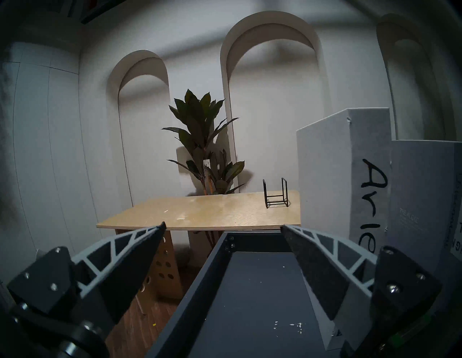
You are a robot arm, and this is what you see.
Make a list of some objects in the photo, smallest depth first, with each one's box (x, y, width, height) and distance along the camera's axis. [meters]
1. gray box: [297, 108, 94, 242]; 0.141 m
2. dark gray tray: [146, 232, 193, 126]; 0.281 m
3. green potted plant: [162, 89, 82, 106]; 1.211 m

